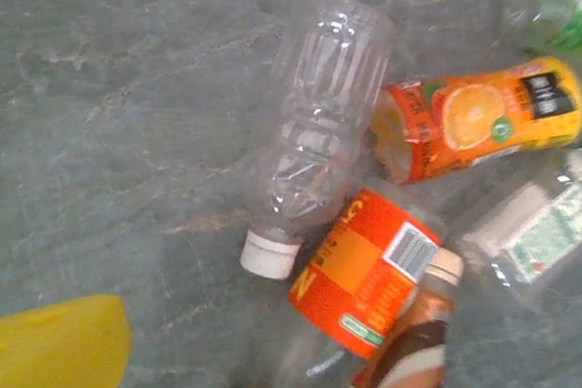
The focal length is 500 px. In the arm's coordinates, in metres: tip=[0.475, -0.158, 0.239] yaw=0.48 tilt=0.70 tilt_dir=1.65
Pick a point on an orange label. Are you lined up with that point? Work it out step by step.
Orange label: pixel (356, 284)
Going straight down, the gripper lands at: (264, 249)
Error right in the image ≈ 0.045 m
Error up in the image ≈ -0.018 m
Image right, in the arm's axes = (cos(yaw), sin(yaw)) = (cos(0.48), sin(0.48)) = (0.887, 0.462)
Image up, in the arm's axes = (-sin(yaw), cos(yaw)) = (-0.462, 0.887)
Move = error right × image right + error up × image up = 0.045 × (0.887, 0.462) + (-0.018) × (-0.462, 0.887) = (0.048, 0.005) m
Target = tip + move = (0.475, -0.158) + (0.048, 0.005) = (0.523, -0.153) m
Length of the move = √(0.048² + 0.005²) = 0.048 m
Lined up (within 0.02 m)? 0.048 ≥ 0.02, so no
